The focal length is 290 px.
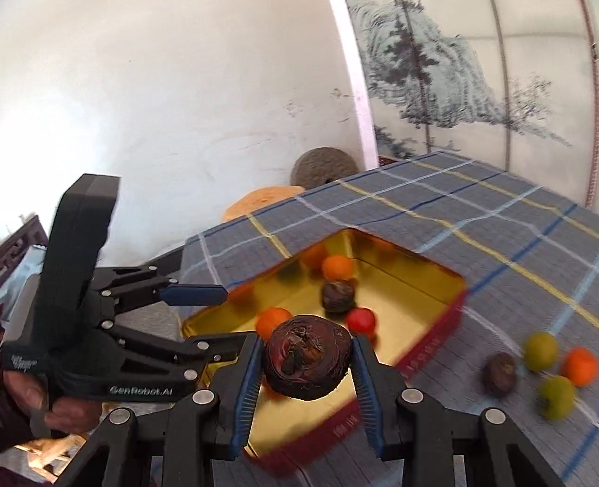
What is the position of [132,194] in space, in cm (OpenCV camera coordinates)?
(-99.0, -31.1, 148.5)

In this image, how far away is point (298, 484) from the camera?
153 millimetres

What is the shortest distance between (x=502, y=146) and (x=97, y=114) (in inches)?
79.78

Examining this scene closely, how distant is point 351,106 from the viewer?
5.774 feet

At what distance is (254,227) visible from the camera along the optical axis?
538 millimetres

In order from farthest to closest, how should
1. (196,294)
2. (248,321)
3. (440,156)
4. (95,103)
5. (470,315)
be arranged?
(95,103), (440,156), (248,321), (470,315), (196,294)

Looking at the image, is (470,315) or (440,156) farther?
(440,156)

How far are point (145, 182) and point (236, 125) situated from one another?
629 millimetres

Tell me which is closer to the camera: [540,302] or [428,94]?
[540,302]

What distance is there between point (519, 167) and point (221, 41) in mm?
1613

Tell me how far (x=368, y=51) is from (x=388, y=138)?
586 millimetres

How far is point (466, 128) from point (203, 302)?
1350 mm

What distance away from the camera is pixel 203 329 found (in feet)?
0.933

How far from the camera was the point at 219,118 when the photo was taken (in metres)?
1.504

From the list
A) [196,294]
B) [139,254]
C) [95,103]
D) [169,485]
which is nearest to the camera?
[169,485]

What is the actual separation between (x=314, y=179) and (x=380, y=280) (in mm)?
1505

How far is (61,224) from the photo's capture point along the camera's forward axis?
0.304 feet

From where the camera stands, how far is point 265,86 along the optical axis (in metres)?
1.516

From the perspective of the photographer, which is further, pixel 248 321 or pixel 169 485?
pixel 248 321

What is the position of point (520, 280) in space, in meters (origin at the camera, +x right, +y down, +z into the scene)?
(0.265, 0.037, 0.267)

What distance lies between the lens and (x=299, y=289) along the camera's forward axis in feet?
1.141

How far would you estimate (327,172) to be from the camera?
70.06 inches

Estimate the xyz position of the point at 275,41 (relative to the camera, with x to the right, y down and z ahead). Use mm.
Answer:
(-151, -1211, 1401)
